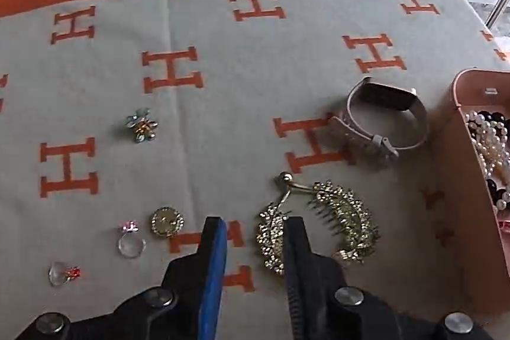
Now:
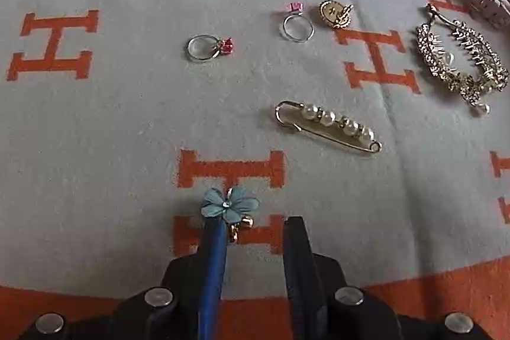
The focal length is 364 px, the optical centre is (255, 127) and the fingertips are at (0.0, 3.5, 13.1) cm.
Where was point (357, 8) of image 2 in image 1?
[196, 203]
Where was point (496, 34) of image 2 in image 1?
[381, 175]
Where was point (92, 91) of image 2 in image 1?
out of view
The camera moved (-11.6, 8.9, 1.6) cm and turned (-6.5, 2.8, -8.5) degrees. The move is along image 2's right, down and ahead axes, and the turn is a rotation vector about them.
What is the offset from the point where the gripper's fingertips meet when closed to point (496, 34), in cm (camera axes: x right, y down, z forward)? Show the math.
Same point in image 1: (381, 175)
Lens distortion: too large to triangulate
Depth by eye ≈ 23.4 cm
Right of the camera ≈ 19.0 cm
Down from the camera ≈ -7.3 cm
Offset = (right, down, depth) - fingertips = (19.0, -7.3, 23.4) - (0.0, 3.5, 13.1) = (19.0, -10.8, 10.3) cm
If I closed now, would that point be between the fingertips? no
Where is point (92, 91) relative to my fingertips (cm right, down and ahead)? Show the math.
Same point in image 1: out of view, so can't triangulate
Depth by eye ≈ 15.6 cm
Right of the camera ≈ -7.5 cm
Down from the camera ≈ -1.6 cm
Offset = (right, down, depth) - fingertips = (-7.5, -1.6, 15.6) - (0.0, 3.5, 13.1) = (-7.5, -5.1, 2.5) cm
If I closed now, would that point be between the fingertips? no
